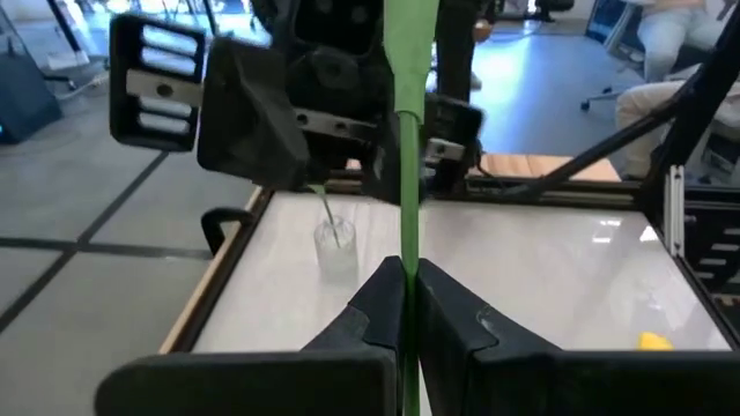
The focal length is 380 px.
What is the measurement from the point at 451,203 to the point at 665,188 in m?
0.369

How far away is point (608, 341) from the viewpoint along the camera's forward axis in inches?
20.39

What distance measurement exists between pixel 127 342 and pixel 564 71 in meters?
3.853

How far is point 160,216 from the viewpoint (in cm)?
203.9

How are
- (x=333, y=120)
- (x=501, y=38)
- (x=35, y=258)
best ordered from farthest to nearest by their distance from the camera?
1. (x=501, y=38)
2. (x=35, y=258)
3. (x=333, y=120)

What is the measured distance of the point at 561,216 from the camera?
72.1cm

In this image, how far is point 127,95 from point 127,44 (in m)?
0.020

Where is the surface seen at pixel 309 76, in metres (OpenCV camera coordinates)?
(-0.032, -0.067, 0.186)

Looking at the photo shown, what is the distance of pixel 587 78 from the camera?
332.9 cm

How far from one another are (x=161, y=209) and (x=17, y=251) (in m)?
0.655

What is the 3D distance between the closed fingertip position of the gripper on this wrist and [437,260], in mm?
541

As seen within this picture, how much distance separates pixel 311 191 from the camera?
0.778 meters

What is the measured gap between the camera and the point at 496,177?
0.780m

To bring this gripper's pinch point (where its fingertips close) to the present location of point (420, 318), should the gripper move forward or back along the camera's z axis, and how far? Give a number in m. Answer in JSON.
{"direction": "back", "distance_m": 0.020}

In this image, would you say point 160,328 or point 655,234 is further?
point 160,328

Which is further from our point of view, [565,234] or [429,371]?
[565,234]

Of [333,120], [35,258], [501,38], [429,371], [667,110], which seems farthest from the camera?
[501,38]

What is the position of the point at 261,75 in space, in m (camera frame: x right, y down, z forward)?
(-0.047, -0.058, 0.158)

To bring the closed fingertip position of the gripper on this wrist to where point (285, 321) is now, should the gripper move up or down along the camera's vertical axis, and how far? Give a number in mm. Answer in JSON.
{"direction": "down", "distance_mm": 141}

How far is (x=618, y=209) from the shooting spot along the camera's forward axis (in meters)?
0.732

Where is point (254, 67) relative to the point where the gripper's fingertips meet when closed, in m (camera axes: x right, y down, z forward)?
(-0.060, -0.079, 0.047)

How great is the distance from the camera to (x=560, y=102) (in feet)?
9.640

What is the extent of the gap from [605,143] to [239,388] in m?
0.746

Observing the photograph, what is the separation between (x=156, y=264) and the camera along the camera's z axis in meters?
1.770

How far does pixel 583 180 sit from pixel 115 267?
1.956m

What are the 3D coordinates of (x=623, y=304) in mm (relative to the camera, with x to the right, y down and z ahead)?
(379, 141, 564)

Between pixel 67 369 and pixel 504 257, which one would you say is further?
pixel 67 369
